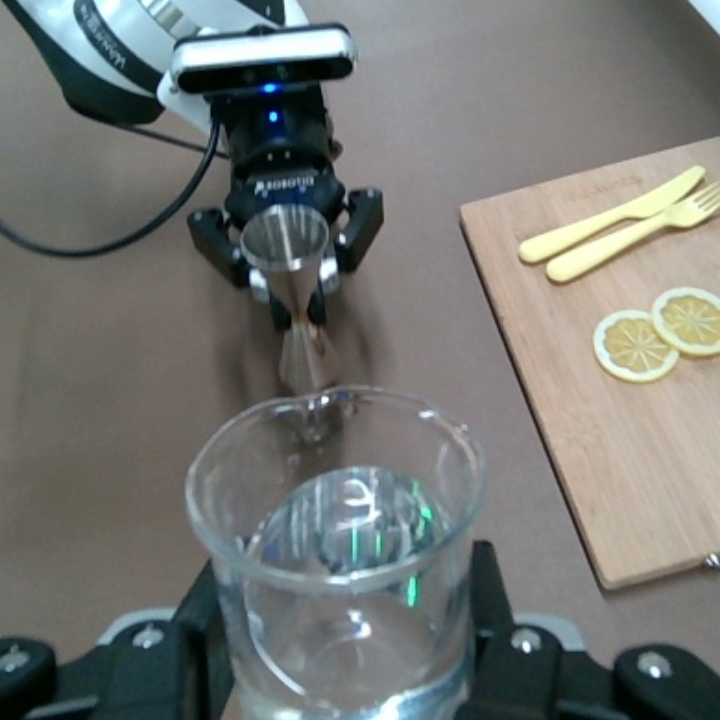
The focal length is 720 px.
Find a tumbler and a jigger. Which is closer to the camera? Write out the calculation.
Tumbler: pixel (338, 558), depth: about 14.3 cm
Jigger: pixel (296, 270), depth: about 39.1 cm
Comparison: 14.3 < 39.1
Closer: tumbler
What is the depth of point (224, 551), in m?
0.122
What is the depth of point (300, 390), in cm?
48.7
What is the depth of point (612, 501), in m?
0.435
